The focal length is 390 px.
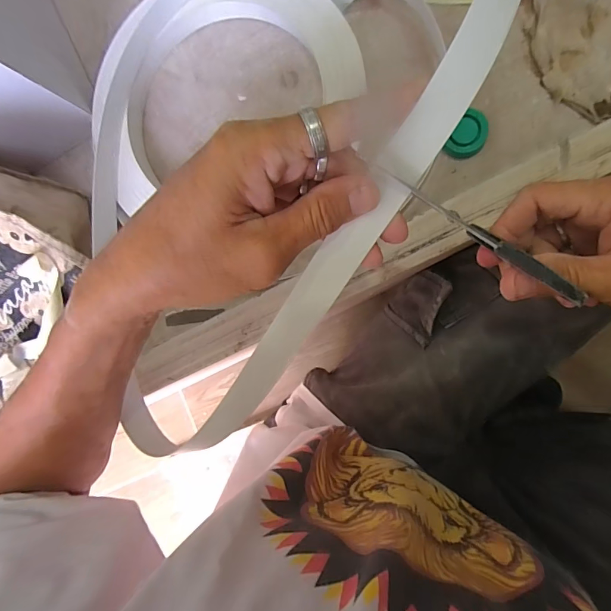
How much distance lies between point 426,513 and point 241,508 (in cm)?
13.4

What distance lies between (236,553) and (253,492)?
50mm

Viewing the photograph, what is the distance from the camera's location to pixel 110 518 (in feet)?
0.83

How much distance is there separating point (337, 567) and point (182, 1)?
0.47 meters

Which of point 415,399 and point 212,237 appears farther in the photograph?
point 415,399

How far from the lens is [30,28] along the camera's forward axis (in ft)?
1.21

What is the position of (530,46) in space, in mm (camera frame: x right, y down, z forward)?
(192, -221, 308)

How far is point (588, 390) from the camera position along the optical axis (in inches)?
23.52

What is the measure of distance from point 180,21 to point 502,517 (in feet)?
1.84

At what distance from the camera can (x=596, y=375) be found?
23.33 inches

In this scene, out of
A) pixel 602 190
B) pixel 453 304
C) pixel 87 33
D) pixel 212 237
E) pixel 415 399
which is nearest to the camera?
pixel 212 237

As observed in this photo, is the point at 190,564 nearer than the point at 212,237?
No

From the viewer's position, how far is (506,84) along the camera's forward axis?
1.024ft

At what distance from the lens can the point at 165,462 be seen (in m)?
0.82

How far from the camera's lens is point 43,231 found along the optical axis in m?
0.34

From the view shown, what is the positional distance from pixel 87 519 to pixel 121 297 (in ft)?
0.51

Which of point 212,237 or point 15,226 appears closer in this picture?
point 212,237

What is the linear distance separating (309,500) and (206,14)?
0.44 meters

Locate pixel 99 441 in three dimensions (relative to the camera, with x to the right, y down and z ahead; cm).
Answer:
(-14.2, 9.4, 29.6)

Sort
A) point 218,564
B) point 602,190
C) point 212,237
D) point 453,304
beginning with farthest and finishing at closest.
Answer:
point 453,304 > point 218,564 > point 602,190 > point 212,237

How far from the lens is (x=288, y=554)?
233 millimetres

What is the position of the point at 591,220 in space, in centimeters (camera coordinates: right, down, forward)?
(14.6, -4.4, 18.6)

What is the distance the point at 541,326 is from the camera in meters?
0.31
